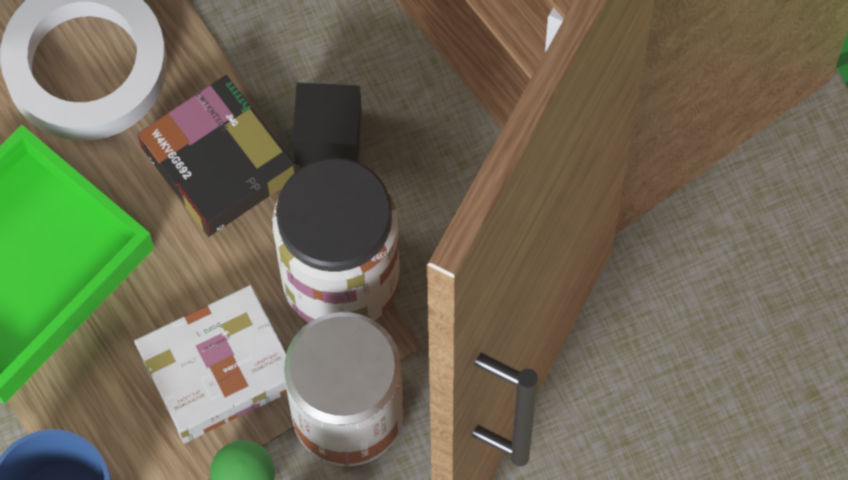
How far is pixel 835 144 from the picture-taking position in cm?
191.3

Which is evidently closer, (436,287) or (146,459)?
(436,287)

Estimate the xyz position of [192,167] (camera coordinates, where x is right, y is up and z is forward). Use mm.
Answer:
(-157, 49, 1879)

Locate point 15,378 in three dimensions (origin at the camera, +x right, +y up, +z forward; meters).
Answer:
(-0.271, -0.092, 1.835)

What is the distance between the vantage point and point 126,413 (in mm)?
1849

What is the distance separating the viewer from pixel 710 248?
6.195 feet

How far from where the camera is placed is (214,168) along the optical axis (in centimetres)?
187.9

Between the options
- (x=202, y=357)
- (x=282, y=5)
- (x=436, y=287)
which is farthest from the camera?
(x=282, y=5)

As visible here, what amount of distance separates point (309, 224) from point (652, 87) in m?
0.24

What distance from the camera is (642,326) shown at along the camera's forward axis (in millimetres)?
1870

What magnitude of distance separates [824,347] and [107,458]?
0.49 meters

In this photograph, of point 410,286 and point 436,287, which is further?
point 410,286

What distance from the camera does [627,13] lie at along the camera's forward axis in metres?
1.42

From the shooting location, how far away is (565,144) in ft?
4.69

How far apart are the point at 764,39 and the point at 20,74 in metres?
0.52

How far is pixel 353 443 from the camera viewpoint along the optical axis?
1780mm

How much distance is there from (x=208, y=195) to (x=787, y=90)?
1.308 feet
